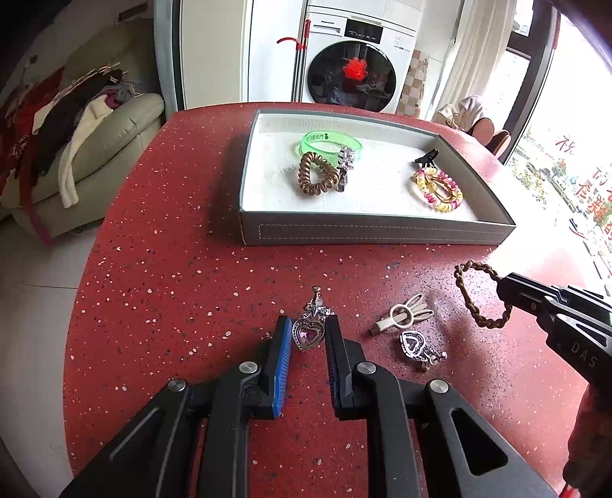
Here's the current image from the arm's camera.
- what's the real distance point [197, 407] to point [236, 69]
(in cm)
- That's roughly 104.2 cm.
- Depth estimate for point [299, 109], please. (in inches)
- Approximately 14.6 in.
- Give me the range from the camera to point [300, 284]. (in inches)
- That's 6.3 in.
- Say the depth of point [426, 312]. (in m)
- Approximately 0.155 m.
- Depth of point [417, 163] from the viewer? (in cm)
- Estimated at 28.5 cm.
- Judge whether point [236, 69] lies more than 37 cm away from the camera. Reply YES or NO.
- YES
